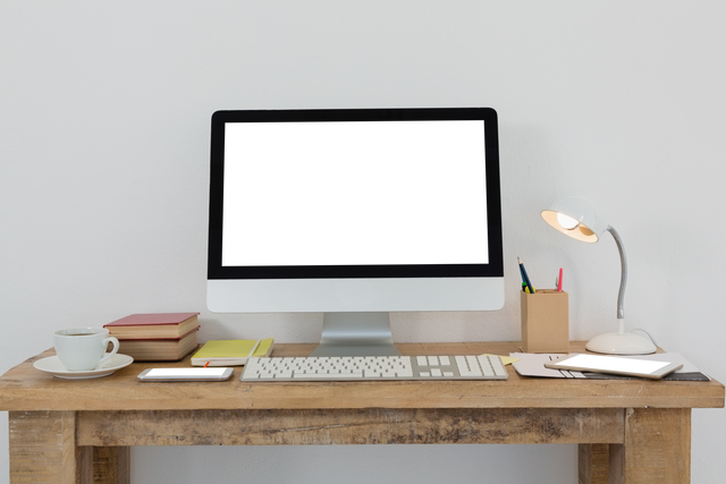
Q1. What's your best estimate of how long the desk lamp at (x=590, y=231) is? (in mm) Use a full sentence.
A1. The true length of the desk lamp at (x=590, y=231), not its pixel size, is 319 millimeters.

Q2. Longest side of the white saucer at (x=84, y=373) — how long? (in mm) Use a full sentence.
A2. The true length of the white saucer at (x=84, y=373), not its pixel size, is 163 millimeters.

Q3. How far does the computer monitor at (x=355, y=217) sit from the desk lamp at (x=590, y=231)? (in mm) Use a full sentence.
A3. Going straight from the desk lamp at (x=590, y=231) to the computer monitor at (x=355, y=217) covers 442 millimeters.

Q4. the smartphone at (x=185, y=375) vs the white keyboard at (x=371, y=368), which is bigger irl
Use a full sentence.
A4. If the smartphone at (x=185, y=375) and the white keyboard at (x=371, y=368) were placed side by side, the bigger would be the white keyboard.

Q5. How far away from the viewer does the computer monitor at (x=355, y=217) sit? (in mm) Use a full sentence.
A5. The estimated depth of the computer monitor at (x=355, y=217) from the camera is 1227 millimeters.

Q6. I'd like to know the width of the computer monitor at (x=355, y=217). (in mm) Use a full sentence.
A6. The estimated width of the computer monitor at (x=355, y=217) is 511 millimeters.

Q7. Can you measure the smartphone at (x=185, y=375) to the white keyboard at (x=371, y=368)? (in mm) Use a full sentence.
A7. The 3D distance between the smartphone at (x=185, y=375) and the white keyboard at (x=371, y=368) comes to 292 millimeters.

